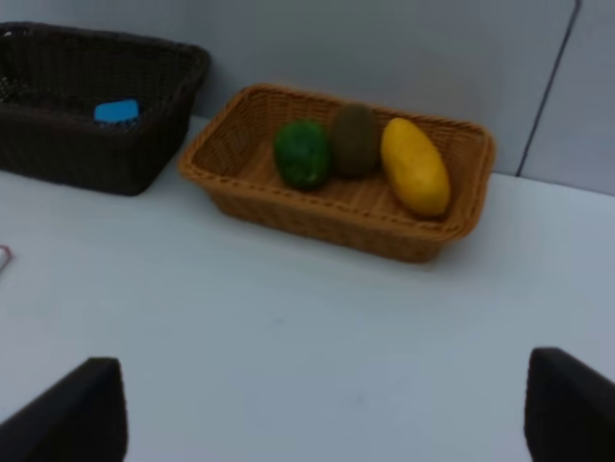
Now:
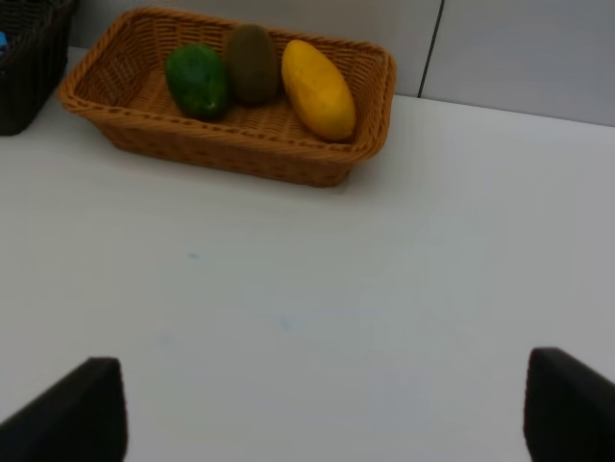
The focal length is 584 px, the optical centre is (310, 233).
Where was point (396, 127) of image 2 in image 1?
[492, 206]
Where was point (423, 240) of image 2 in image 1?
[512, 325]
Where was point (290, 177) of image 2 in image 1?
[380, 250]
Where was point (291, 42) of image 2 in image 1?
[393, 120]
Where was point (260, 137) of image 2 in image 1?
[354, 211]
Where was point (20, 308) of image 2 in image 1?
[124, 355]
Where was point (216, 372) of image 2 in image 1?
[292, 439]
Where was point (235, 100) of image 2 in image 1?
[335, 172]
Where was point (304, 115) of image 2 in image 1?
[398, 190]
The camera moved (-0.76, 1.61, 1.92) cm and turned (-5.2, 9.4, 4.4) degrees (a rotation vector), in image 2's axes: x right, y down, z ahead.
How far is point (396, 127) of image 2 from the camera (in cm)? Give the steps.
Match in image 1: (492, 206)
Lens distortion: small
Without the rotation = (492, 206) rotated by (5.2, -9.4, -4.4) degrees = (388, 144)
Shift in y = 144 − 127 = 17 px
Pixels from centre = 144 − 233 = -89 px
Depth = (focal length × move down − pixels from centre × move ahead) ÷ shift = (584 × 1.61 − (-89) × 1.92) ÷ 17 = (940.24 − (-170.88)) ÷ 17 = 1111.12 ÷ 17 = 65.4 cm
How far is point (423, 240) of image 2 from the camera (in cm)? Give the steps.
Match in image 1: (512, 325)
Lens distortion: small
Without the rotation = (512, 325) rotated by (5.2, -9.4, -4.4) degrees = (412, 257)
Shift in y = 257 − 240 = 17 px
Pixels from centre = 257 − 233 = 24 px
Depth = (focal length × move down − pixels from centre × move ahead) ÷ shift = (584 × 1.61 − 24 × 1.92) ÷ 17 = (940.24 − 46.08) ÷ 17 = 894.16 ÷ 17 = 52.6 cm
